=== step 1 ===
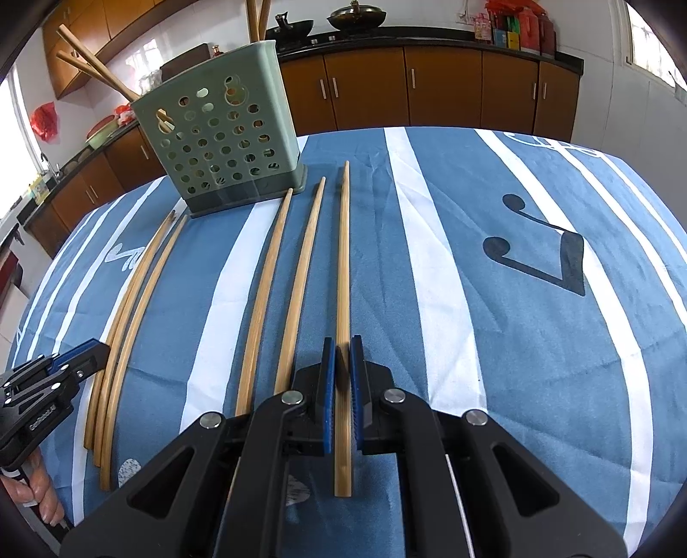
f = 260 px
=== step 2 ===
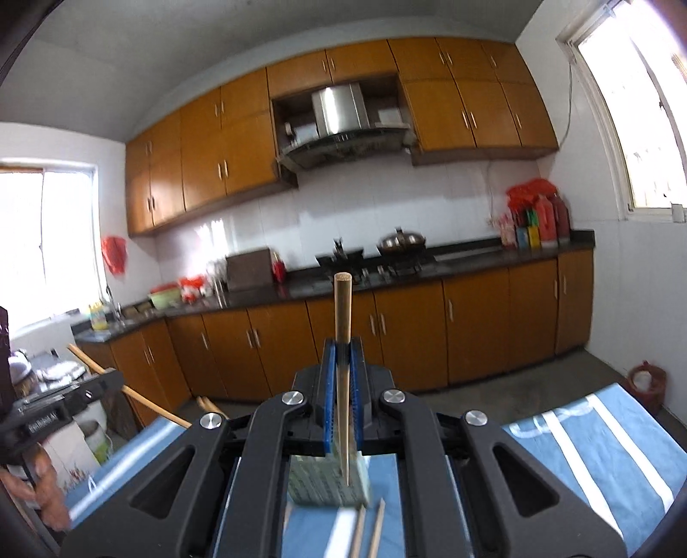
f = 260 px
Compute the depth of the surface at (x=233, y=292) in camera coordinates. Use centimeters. I'd say 196.0 centimeters.
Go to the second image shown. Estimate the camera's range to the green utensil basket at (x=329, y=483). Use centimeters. About 29.2 centimeters from the camera.
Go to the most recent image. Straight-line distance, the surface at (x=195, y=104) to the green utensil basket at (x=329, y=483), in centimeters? Close to 244.5 centimeters.
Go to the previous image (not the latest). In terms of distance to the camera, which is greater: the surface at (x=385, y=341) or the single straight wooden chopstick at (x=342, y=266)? The single straight wooden chopstick at (x=342, y=266) is further.
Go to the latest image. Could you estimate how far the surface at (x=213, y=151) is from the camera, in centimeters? It's roughly 161.1 centimeters from the lens.
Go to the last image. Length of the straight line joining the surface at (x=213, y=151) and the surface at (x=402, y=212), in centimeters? That's roughly 147.7 centimeters.
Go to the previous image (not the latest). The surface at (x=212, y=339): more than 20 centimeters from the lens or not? nope
